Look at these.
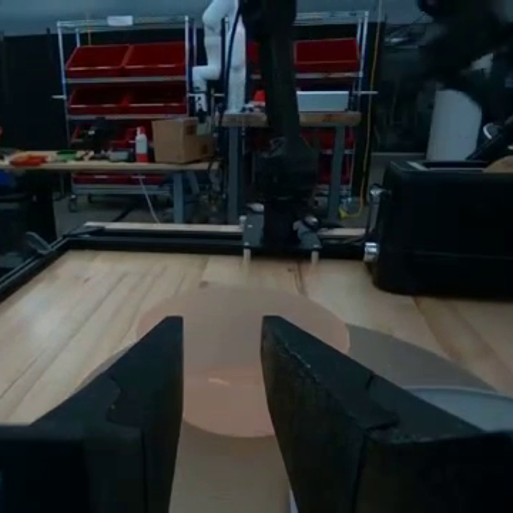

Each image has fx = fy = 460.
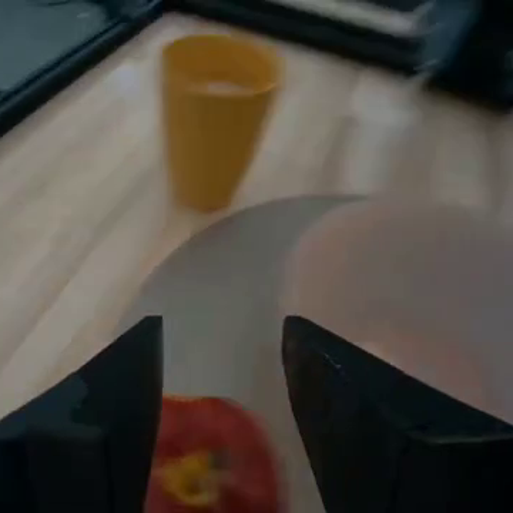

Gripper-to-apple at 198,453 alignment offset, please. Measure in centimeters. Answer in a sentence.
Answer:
To center the apple at 198,453 on the tool axis, the gripper moves 0.7cm left and 5.2cm down.
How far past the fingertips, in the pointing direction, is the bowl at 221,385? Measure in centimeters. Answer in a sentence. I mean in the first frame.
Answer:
Along the tool axis, the bowl at 221,385 sits beyond the tool tip by 24.5cm.
